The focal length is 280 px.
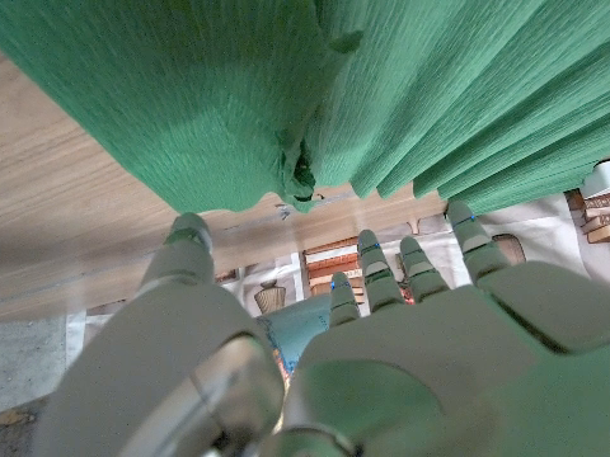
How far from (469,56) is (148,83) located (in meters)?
0.18

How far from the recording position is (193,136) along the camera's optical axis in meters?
0.20

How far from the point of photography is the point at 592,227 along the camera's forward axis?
0.48 metres

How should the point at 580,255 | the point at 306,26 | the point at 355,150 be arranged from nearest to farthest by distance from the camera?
1. the point at 306,26
2. the point at 355,150
3. the point at 580,255

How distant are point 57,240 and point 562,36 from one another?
0.48 meters

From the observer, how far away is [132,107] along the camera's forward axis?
171 millimetres

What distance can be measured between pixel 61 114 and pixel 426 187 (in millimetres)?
330

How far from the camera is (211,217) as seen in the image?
1.203 ft

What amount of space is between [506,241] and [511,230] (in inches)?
1.02

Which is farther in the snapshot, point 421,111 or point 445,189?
point 445,189

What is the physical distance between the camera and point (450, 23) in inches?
6.21

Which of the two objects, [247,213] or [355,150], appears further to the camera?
[247,213]

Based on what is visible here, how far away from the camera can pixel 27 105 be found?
6.64 inches

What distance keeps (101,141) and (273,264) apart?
524 mm

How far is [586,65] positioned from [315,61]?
218mm

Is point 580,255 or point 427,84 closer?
point 427,84

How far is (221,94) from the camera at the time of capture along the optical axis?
0.17m

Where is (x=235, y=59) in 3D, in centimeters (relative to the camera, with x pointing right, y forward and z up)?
(-3.4, 15.0, 7.8)

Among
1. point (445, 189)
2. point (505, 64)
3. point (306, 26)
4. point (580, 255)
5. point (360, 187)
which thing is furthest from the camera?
point (580, 255)

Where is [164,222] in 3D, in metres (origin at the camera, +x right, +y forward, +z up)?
(-0.163, 0.358, 0.006)

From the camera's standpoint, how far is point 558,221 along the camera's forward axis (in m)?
0.50

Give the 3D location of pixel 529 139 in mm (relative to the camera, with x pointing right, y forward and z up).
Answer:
(249, 288, 91)

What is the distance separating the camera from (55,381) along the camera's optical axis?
0.84 m
